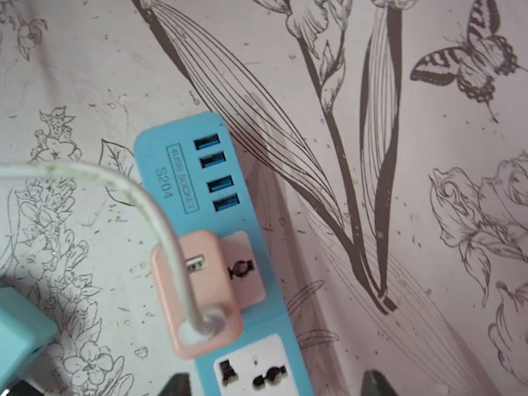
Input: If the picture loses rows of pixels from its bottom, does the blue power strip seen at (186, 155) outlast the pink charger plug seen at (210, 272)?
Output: yes
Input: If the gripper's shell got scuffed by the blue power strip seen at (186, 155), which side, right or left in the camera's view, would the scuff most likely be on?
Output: left
